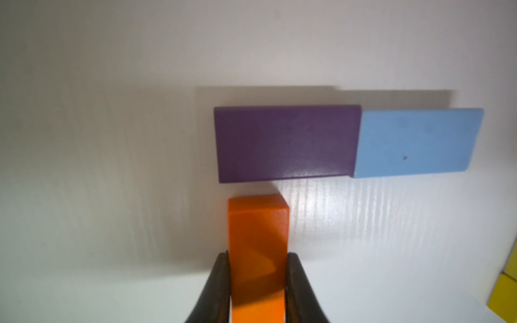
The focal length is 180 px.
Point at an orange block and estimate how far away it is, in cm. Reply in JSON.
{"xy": [257, 214], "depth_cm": 7.9}
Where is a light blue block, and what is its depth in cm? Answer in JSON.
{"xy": [410, 141], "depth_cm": 7.8}
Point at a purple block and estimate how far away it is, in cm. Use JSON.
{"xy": [275, 143], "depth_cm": 7.2}
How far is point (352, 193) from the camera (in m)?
0.098
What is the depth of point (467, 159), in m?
0.084
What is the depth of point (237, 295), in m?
0.085
